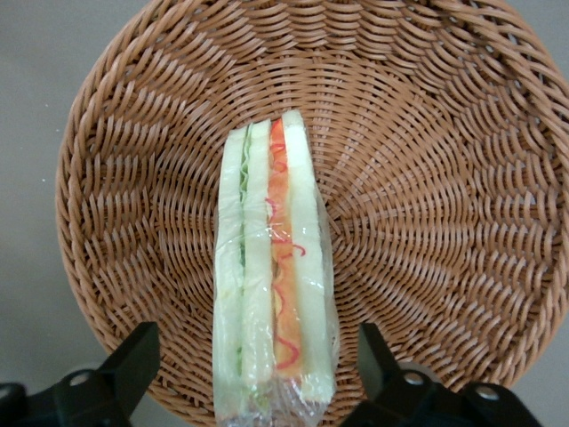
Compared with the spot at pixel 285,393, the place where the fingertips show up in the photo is higher.
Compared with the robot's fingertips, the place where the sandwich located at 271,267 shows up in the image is higher.
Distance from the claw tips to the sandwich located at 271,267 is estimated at 34 mm.
